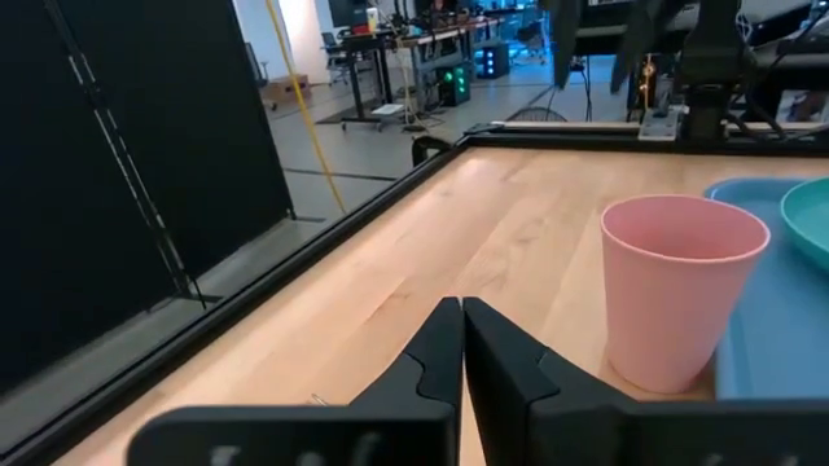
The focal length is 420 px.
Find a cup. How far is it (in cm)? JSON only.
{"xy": [676, 285], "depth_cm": 21.4}
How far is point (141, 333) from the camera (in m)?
1.758
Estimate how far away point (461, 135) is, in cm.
75.6
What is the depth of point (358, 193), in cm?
257.9
